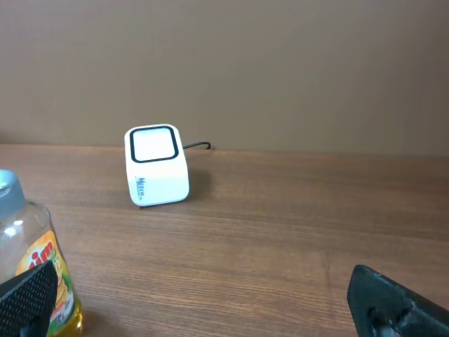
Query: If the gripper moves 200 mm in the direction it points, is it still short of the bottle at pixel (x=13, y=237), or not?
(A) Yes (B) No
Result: (B) No
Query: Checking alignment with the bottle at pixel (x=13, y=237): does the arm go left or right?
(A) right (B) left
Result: (B) left
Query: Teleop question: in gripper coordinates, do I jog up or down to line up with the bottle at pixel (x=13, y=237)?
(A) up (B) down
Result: (B) down
